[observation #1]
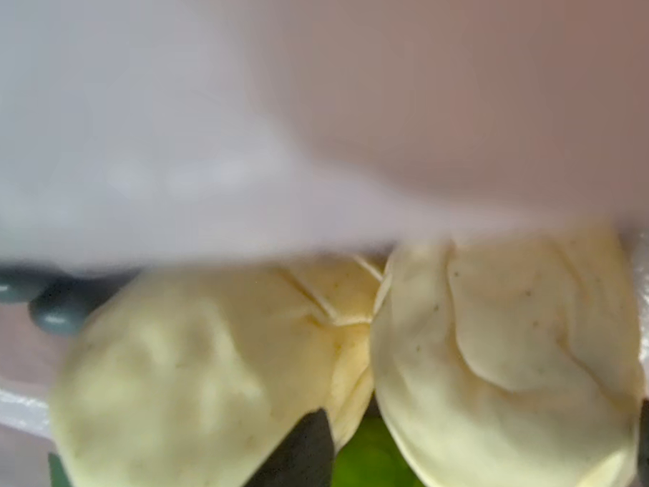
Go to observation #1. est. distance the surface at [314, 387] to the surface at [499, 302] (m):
0.046
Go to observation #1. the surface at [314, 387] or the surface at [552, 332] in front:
surface at [552, 332]
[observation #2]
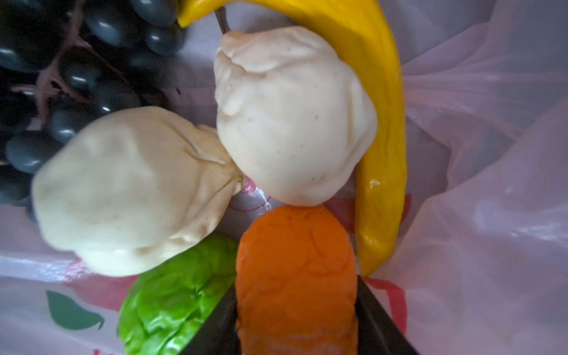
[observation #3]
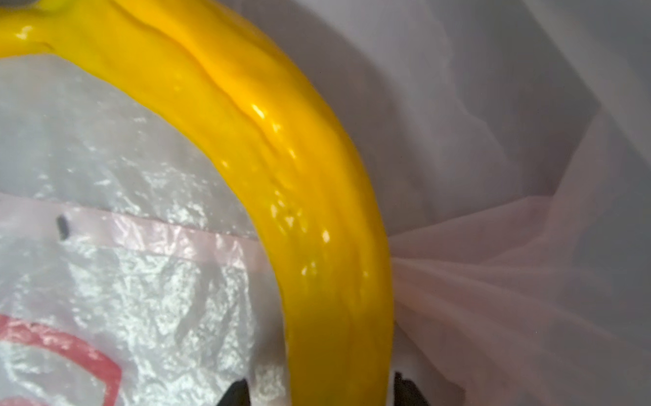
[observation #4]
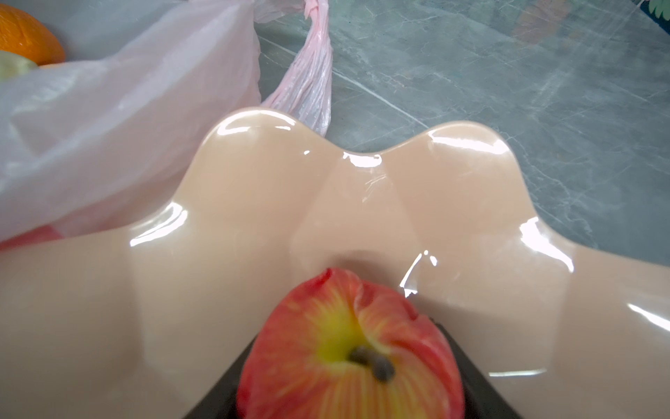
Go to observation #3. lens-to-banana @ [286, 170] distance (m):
0.068
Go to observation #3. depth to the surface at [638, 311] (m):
0.119
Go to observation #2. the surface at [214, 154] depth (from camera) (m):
0.097
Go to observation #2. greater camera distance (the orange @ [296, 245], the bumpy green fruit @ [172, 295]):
bumpy green fruit
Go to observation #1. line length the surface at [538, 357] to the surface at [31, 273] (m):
0.132
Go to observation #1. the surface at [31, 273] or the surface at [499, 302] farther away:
surface at [31, 273]
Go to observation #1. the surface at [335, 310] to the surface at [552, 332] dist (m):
0.049
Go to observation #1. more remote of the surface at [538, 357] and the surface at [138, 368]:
surface at [138, 368]
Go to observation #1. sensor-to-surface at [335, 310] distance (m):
0.116
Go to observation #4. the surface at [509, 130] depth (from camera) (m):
0.202
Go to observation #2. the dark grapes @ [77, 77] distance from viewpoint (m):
0.091
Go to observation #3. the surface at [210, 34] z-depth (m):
0.065
